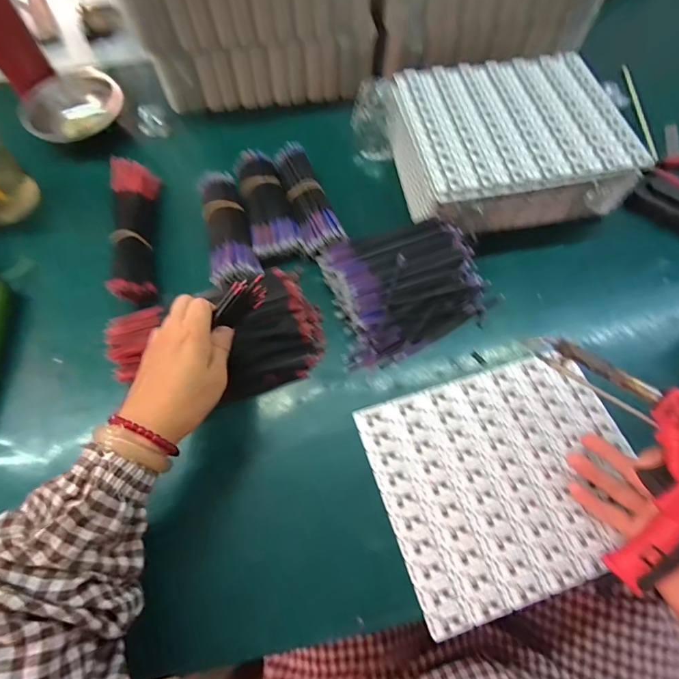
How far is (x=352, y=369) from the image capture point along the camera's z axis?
427mm

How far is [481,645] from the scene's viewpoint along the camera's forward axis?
1.369 ft

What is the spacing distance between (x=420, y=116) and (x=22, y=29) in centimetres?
54.0

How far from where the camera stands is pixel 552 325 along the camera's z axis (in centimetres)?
45.1

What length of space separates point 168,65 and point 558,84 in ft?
1.636

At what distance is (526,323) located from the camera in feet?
1.480

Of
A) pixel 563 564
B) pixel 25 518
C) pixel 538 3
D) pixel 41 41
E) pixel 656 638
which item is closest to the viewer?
pixel 25 518

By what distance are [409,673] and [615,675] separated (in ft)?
0.642

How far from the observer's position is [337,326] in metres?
0.444

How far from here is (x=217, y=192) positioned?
0.490 metres

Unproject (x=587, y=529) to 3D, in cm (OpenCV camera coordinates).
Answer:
(22.1, 16.9, 35.5)

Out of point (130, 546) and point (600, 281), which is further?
point (600, 281)

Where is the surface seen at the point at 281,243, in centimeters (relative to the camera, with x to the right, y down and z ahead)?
(-6.8, -11.1, 47.5)

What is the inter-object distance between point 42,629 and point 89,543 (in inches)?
1.79

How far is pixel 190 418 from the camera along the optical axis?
12.22 inches

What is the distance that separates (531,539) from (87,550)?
0.344 metres

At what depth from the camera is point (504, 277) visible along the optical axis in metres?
0.476

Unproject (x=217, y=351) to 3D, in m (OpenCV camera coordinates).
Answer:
(-0.103, 0.011, 0.341)

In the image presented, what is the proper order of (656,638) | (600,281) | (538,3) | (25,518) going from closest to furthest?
(25,518)
(656,638)
(600,281)
(538,3)

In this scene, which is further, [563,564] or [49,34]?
[49,34]

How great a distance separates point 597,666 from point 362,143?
656 millimetres

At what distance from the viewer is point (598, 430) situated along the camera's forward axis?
396 millimetres
